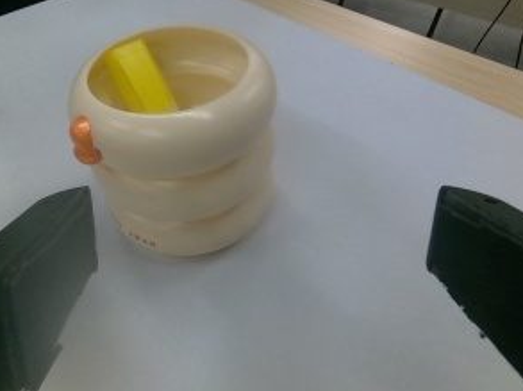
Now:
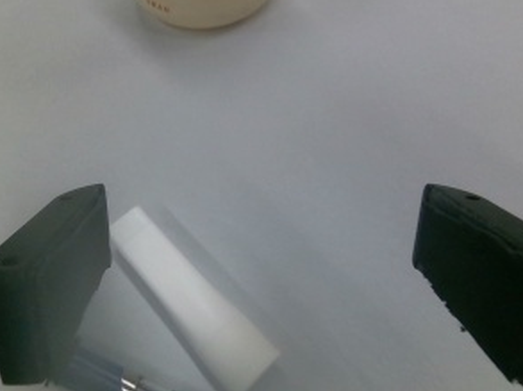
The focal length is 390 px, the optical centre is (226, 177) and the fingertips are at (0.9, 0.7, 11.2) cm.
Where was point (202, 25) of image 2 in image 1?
[197, 253]
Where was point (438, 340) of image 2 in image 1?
out of view
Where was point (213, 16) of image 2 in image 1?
[209, 245]
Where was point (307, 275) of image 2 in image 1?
out of view
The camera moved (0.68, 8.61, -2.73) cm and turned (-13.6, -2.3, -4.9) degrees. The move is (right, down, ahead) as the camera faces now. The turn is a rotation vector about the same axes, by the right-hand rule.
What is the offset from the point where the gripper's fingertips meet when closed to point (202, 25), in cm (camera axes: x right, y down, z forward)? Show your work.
In image 1: (197, 253)
Lens distortion: small
Without the rotation = (197, 253) rotated by (13.6, 2.3, 4.9) degrees = (211, 157)
Disparity in y = 157 - 25 = 132 px
Pixels from centre = 157 - 177 = -20 px
Depth = (focal length · move down - pixels from centre · move ahead) / disparity = (390 · 8.61 - (-20) · (-2.73)) / 132 = (3357.9 - 54.6) / 132 = 3303.3 / 132 = 25.0 cm
Right of the camera = (x - centre x) · depth / focal length = (202 - 226) · 25.0 / 390 = -1.5 cm
Down from the camera = (y - centre y) · depth / focal length = (25 - 177) · 25.0 / 390 = -9.7 cm
From the fingertips = (right, down, depth) - fingertips = (-1.5, -9.7, 25.0) - (0.9, 0.7, 11.2) = (-2.4, -10.4, 13.8) cm
Between the fingers? no
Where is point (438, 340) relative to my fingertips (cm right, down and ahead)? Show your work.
In image 1: out of view, so can't triangulate
Depth by eye ≈ 16.1 cm
Right of the camera ≈ 8.9 cm
Down from the camera ≈ 6.8 cm
From the fingertips = (right, down, depth) - fingertips = (8.9, 6.8, 16.1) - (0.9, 0.7, 11.2) = (8.0, 6.1, 4.9) cm
Between the fingers? no
